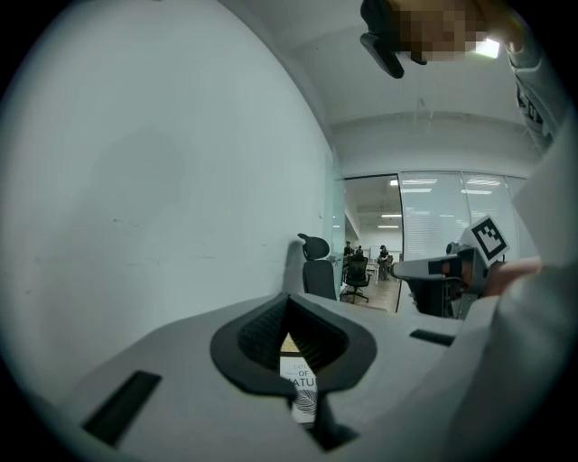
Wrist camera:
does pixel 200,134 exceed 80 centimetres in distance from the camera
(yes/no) no
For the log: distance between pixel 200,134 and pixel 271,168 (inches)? about 15.4 inches
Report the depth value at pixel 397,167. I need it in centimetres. about 172.7 centimetres
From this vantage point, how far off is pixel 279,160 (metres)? about 0.746 metres
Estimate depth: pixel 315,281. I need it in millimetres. about 699 millimetres
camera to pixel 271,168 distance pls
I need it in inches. about 27.1 inches
